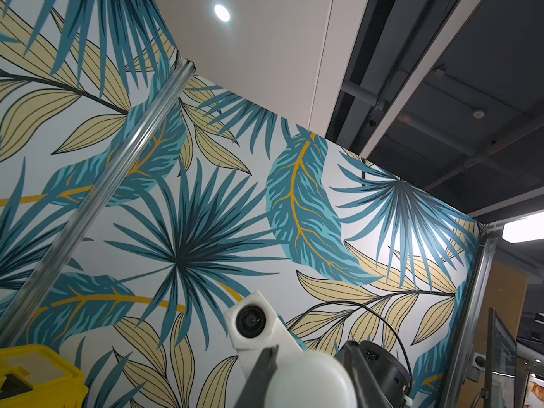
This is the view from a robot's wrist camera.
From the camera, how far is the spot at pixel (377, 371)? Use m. 0.226 metres
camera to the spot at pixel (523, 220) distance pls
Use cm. 56.6 centimetres
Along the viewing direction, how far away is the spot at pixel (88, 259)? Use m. 0.725 metres
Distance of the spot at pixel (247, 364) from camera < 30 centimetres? yes
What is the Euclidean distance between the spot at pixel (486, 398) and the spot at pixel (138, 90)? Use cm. 103.5 centimetres
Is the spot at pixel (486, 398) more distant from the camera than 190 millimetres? yes
